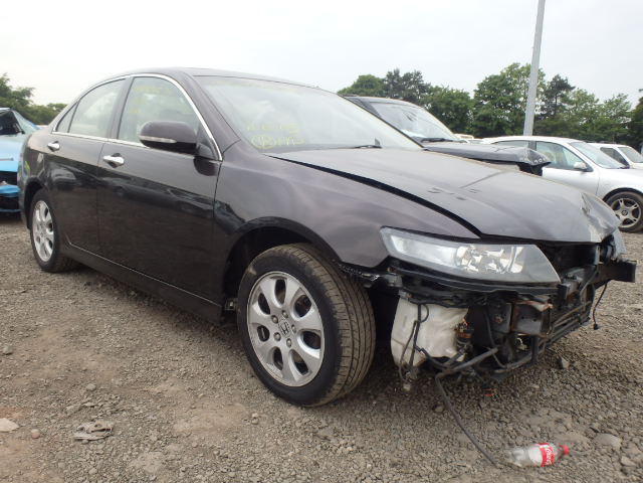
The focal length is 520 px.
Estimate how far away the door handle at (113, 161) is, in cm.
280.1
